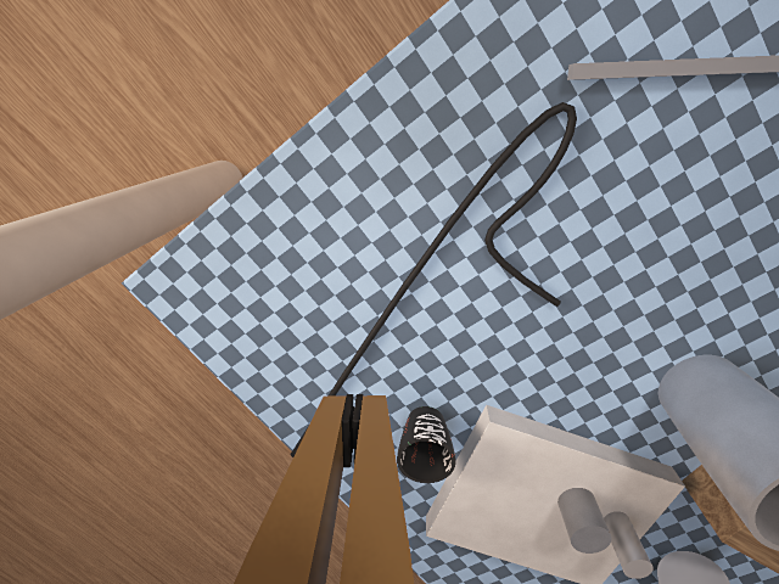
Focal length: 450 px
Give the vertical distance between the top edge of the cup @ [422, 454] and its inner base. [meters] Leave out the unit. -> 0.044
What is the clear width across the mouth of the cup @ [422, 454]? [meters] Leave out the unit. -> 0.041
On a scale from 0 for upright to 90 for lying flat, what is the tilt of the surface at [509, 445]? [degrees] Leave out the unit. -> 90
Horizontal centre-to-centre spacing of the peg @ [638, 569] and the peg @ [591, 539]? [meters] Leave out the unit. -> 0.043
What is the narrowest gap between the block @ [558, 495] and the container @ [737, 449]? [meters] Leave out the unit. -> 0.048
